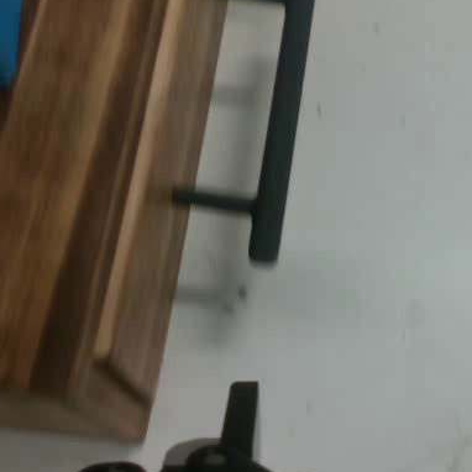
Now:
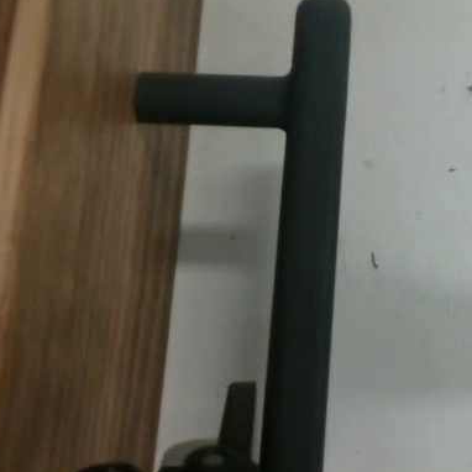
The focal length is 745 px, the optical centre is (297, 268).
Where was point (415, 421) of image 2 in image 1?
[335, 194]
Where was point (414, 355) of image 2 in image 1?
[336, 162]
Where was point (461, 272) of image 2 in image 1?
[365, 123]
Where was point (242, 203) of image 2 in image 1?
[246, 79]
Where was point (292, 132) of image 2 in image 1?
[288, 5]
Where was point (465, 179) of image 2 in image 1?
[370, 77]
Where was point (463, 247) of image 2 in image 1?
[367, 111]
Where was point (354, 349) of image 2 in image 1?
[303, 157]
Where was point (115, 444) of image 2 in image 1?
[185, 152]
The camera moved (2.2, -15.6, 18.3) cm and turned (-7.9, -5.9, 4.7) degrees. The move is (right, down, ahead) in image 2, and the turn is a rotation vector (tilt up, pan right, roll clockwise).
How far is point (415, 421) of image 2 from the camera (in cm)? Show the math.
Match in image 1: (335, 194)
Lens distortion: small
Corrected for the turn = (335, 194) rotated by (7.9, 5.9, -4.7) degrees = (404, 81)
Disparity in y = 81 - 421 = -340 px
Pixels from centre = 81 - 268 = -187 px
Depth = (focal length · move down - pixels from centre · move ahead) / disparity = (745 · (-15.6) - (-187) · 18.3) / (-340) = (-11622 - (-3422.1)) / (-340) = -8199.9 / (-340) = 24.1 cm
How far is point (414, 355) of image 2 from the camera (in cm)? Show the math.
Match in image 1: (336, 162)
Lens distortion: small
Corrected for the turn = (336, 162) rotated by (7.9, 5.9, -4.7) degrees = (402, 47)
Disparity in y = 47 - 355 = -308 px
Pixels from centre = 47 - 268 = -221 px
Depth = (focal length · move down - pixels from centre · move ahead) / disparity = (745 · (-15.6) - (-221) · 18.3) / (-308) = (-11622 - (-4044.3)) / (-308) = -7577.7 / (-308) = 24.6 cm
